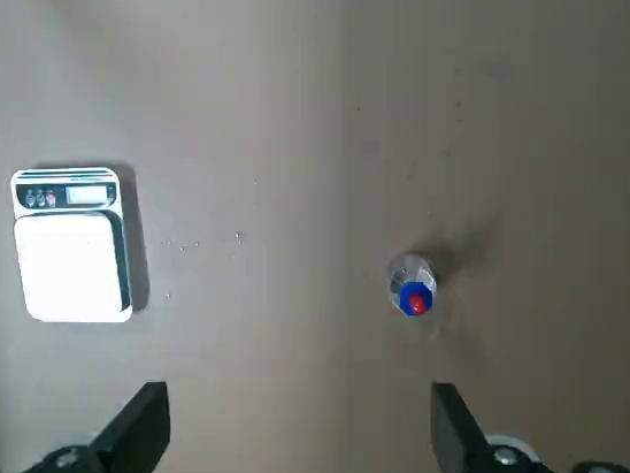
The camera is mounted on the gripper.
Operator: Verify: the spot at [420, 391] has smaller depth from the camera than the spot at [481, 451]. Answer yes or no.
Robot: no
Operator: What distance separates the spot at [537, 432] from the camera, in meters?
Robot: approximately 0.581 meters
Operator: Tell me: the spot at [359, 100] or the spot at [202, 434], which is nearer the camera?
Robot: the spot at [359, 100]
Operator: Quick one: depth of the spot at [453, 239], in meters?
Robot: approximately 0.549 meters
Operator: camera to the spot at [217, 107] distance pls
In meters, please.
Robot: approximately 0.556 meters
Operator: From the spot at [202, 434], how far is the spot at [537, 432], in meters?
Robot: approximately 0.460 meters
